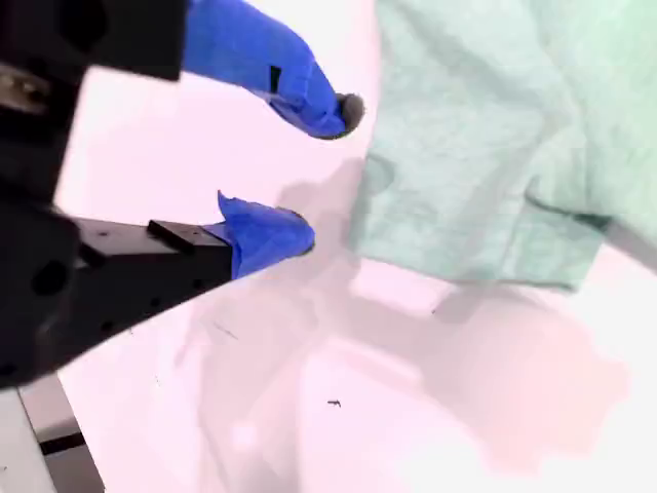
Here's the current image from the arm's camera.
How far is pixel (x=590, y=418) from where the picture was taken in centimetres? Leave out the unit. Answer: 11.6
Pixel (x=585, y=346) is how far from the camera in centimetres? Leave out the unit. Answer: 11.9
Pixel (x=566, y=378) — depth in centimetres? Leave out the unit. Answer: 12.1
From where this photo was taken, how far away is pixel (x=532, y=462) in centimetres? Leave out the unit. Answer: 12.3
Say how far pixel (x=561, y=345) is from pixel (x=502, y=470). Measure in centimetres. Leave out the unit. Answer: 4.3
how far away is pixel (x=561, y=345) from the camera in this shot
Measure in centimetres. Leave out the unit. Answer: 12.2
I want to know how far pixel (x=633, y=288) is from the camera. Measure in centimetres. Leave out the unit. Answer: 11.5
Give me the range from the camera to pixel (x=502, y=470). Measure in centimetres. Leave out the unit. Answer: 12.7
